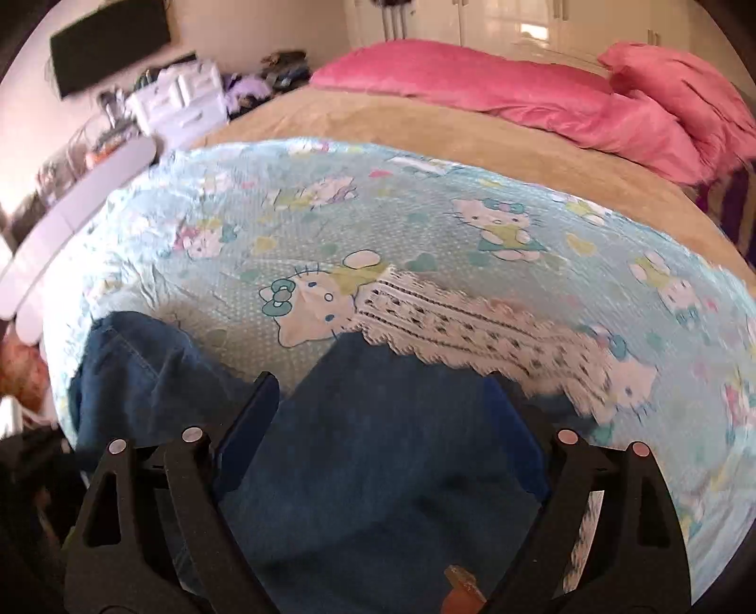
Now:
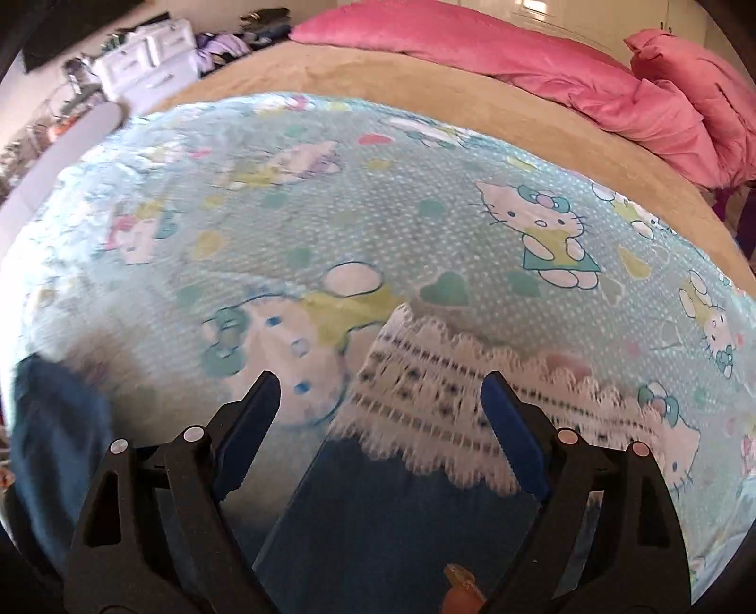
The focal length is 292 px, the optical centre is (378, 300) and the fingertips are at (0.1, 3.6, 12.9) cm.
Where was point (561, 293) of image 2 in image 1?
[507, 264]
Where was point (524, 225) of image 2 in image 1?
[483, 224]
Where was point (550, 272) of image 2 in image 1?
[500, 251]
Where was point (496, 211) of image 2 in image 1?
[463, 216]
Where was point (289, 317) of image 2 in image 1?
[322, 281]
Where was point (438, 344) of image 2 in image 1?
[411, 285]
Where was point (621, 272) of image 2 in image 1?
[566, 250]
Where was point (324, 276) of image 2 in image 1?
[345, 258]
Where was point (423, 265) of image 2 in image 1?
[408, 250]
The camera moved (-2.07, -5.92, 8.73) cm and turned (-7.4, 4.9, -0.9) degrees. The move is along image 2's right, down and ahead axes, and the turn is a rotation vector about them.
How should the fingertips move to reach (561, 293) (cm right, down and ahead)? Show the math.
Match in image 1: (507, 264)
Lens distortion: too large to triangulate
Estimated depth ≈ 16.1 cm
Right of the camera ≈ 11.8 cm
Down from the camera ≈ -0.4 cm
Offset = (right, down, depth) - fingertips = (11.8, -0.4, 16.1) - (0.1, 3.6, 12.9) = (11.7, -4.0, 3.2) cm
Between the fingers? no
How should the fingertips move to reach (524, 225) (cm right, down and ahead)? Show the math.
Match in image 1: (483, 224)
Lens distortion: too large to triangulate
Estimated depth ≈ 19.2 cm
Right of the camera ≈ 10.8 cm
Down from the camera ≈ -5.6 cm
Offset = (right, down, depth) - fingertips = (10.8, -5.6, 19.2) - (0.1, 3.6, 12.9) = (10.7, -9.2, 6.3) cm
Between the fingers? no
